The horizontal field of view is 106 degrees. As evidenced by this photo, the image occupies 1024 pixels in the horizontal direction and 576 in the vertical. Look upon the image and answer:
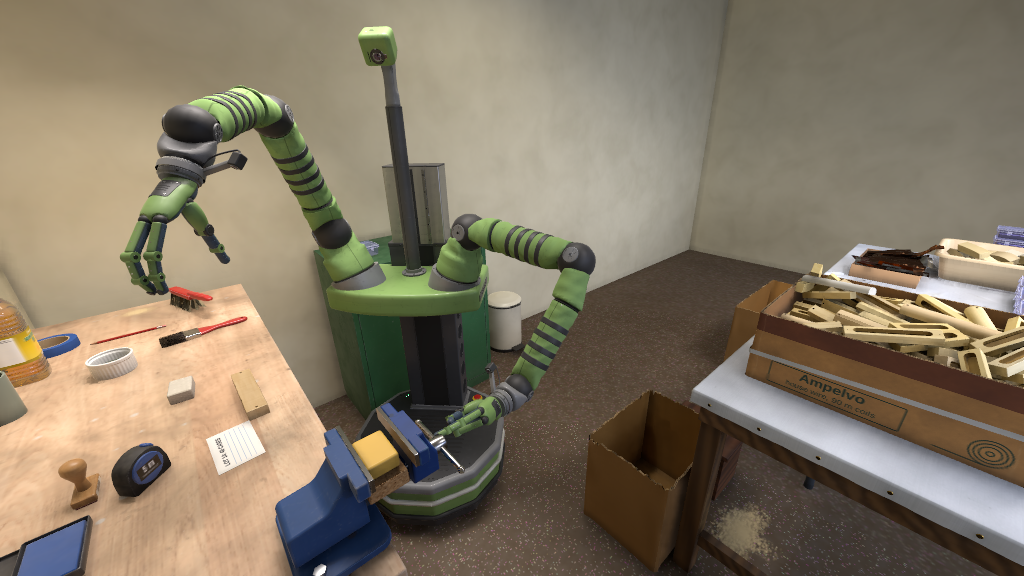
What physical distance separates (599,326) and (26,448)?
2.796 metres

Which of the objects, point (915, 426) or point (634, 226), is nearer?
point (915, 426)

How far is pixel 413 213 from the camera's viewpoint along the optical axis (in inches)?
53.10

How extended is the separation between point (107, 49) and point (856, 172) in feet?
16.321

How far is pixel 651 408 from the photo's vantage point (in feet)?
5.566

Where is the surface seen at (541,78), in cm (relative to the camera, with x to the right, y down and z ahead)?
(19.9, -141.3, 260.6)

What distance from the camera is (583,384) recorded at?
7.712 feet

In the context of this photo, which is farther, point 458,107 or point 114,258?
point 458,107

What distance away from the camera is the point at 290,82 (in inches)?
67.44

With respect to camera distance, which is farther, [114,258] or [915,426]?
[114,258]

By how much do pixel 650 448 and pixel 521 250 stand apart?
122.5 cm

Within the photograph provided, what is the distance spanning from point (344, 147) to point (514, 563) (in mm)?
1969

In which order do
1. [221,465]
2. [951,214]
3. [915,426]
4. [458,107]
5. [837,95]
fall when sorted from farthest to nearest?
[837,95]
[951,214]
[458,107]
[915,426]
[221,465]

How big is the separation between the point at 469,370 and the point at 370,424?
70.3 centimetres

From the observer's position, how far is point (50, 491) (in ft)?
2.225

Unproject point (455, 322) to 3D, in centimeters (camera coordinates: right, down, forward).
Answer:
(-23.5, 14.3, 160.6)

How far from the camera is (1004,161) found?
111.70 inches

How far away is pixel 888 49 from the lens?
10.245 ft

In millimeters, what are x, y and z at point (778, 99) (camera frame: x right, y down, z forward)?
(2585, -1829, 3748)

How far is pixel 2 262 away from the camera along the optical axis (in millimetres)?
1327

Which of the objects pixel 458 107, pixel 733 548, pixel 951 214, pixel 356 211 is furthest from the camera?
pixel 951 214

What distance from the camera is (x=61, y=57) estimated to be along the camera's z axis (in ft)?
4.227

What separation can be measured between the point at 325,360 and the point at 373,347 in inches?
20.99
